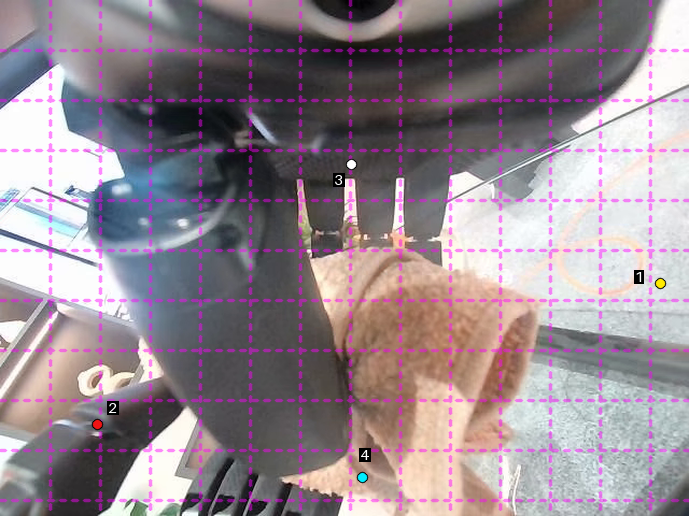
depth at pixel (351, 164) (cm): 6.5
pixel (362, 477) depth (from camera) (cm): 8.8
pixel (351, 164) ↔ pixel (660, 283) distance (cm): 61.9
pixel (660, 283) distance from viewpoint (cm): 47.4
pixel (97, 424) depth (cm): 12.3
